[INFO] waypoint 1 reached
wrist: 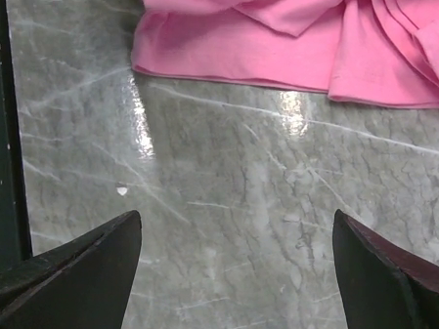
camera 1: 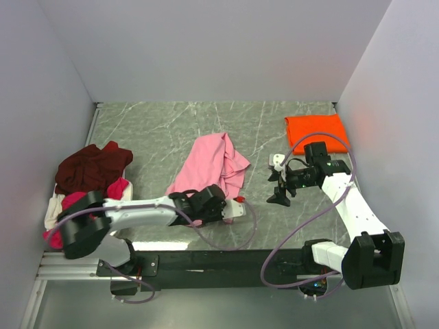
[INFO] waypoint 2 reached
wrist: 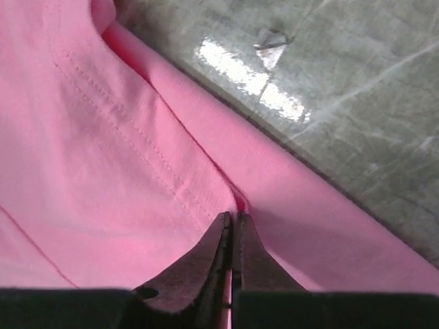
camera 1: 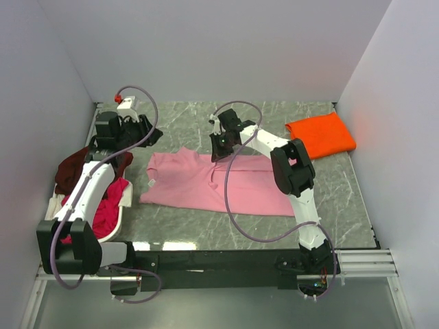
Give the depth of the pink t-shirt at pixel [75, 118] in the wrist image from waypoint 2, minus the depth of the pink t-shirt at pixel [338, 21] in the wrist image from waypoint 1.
-12.2cm
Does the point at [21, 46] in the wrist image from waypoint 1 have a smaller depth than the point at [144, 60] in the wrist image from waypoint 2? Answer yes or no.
no
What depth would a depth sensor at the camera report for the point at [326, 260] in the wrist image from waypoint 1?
approx. 27.1cm
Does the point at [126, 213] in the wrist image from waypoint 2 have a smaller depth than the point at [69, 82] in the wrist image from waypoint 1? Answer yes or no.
yes
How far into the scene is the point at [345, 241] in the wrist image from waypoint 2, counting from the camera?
approx. 13.6cm
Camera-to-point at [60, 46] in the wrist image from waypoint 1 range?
approx. 30.7cm
